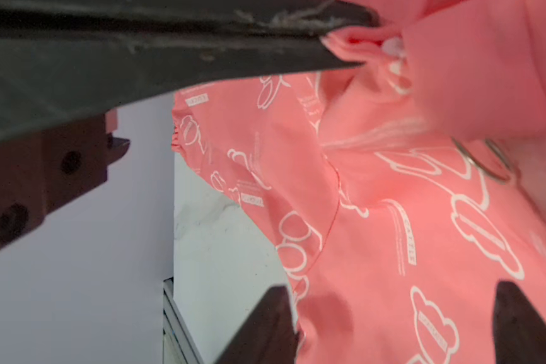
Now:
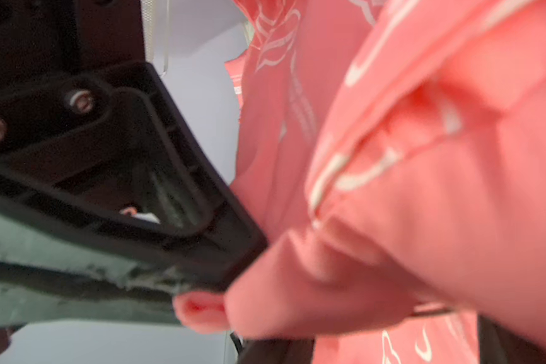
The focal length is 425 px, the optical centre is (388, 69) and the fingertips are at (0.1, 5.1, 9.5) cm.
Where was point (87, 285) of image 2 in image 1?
[230, 34]
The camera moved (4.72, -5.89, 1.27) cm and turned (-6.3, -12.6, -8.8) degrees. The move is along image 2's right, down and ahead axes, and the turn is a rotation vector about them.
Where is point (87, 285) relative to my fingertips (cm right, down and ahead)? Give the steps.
Same point in image 1: (230, 34)
Lens distortion: small
With the camera's turn undone = (230, 34) rotated by (6.3, 12.6, 8.8) degrees = (338, -27)
Parallax in y = -27 − 285 = -312 px
Pixels from centre = -27 − 69 = -96 px
Depth = (focal length × move down − pixels from centre × move ahead) ÷ parallax = (425 × (-5.89) − (-96) × 1.27) ÷ (-312) = (-2503.25 − (-121.92)) ÷ (-312) = -2381.33 ÷ (-312) = 7.6 cm
Right of the camera ≈ -5.4 cm
Down from the camera ≈ 3.6 cm
From the fingertips = (right, down, depth) − fingertips = (-5.4, 3.6, 7.6) − (0.1, 5.1, 9.5) = (-5.5, -1.5, -1.9) cm
Between the fingers? no
